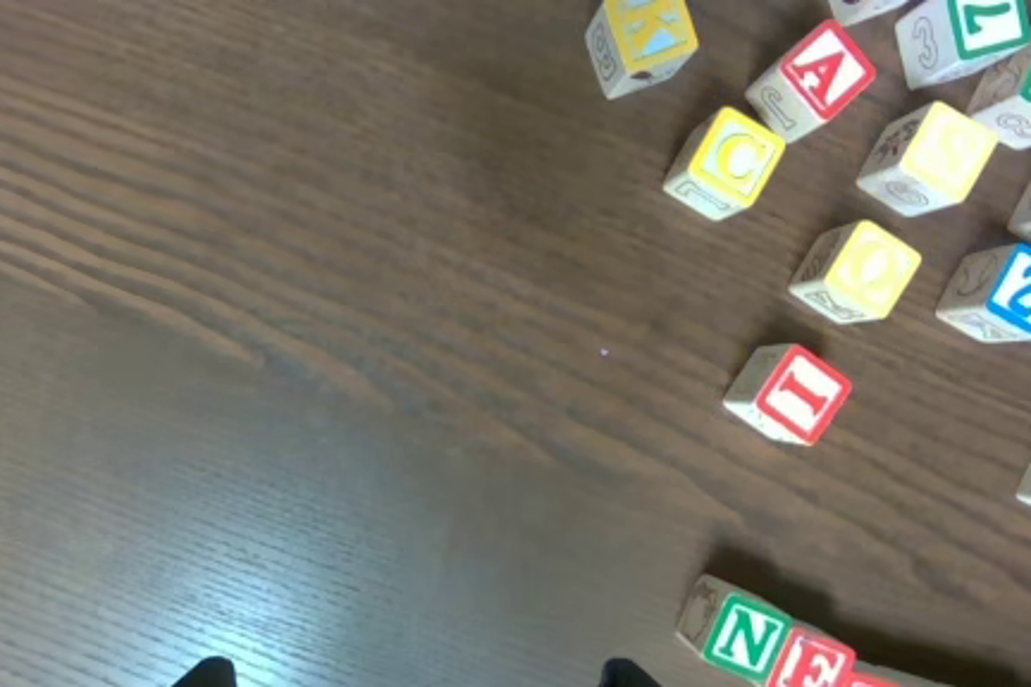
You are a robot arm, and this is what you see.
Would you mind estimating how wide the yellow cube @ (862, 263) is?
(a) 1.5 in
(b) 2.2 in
a
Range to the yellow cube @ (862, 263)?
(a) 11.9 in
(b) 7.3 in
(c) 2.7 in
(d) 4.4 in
a
